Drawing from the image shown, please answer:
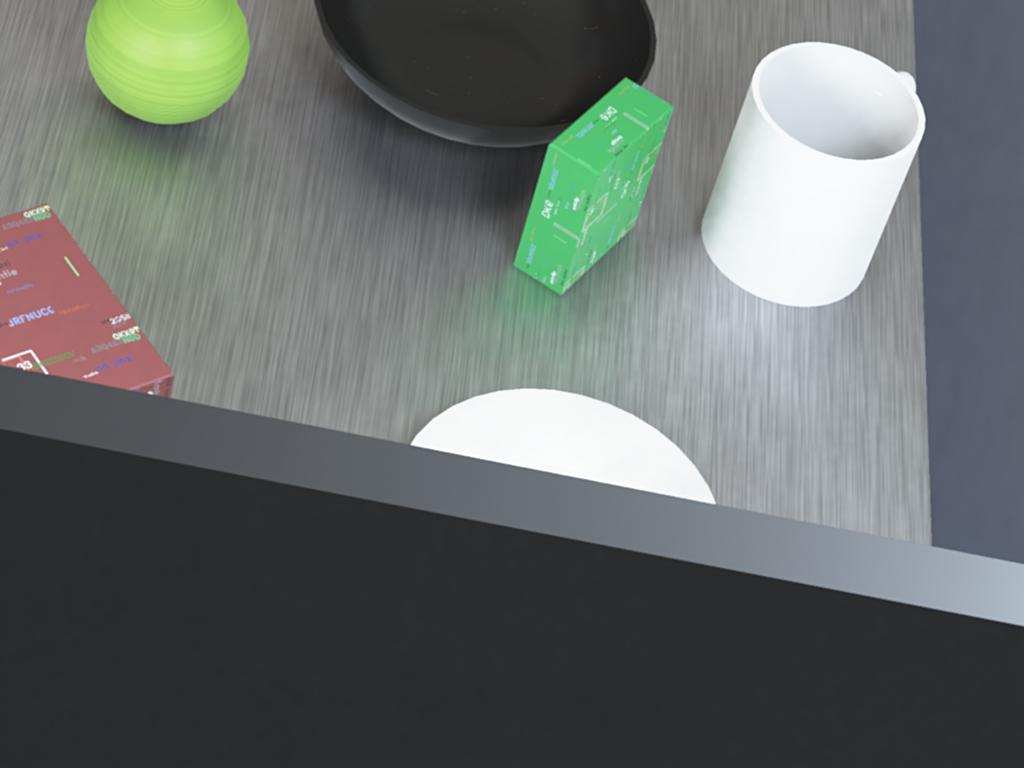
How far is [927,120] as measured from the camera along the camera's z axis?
8.932ft

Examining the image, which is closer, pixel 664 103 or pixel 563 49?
pixel 664 103

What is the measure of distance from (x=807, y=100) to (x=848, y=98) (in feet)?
0.068

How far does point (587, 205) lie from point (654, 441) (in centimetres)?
12.1

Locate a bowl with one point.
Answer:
[490,61]

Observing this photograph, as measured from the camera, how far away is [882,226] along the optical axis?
4.818 ft

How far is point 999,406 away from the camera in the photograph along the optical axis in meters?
2.280

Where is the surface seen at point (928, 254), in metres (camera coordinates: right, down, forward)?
(0.368, -0.114, 2.614)

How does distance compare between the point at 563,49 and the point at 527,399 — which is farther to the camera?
the point at 563,49

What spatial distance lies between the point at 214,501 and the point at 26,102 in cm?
79.2

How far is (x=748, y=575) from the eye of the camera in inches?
28.15

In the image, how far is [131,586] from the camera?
2.412ft

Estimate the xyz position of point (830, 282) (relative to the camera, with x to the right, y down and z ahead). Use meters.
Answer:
(0.159, -0.051, 1.473)

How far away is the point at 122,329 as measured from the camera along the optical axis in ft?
4.174

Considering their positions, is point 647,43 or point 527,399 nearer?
point 527,399

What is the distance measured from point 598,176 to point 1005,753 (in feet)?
2.193

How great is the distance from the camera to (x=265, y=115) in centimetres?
149.5

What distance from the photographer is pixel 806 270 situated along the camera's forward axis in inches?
57.58
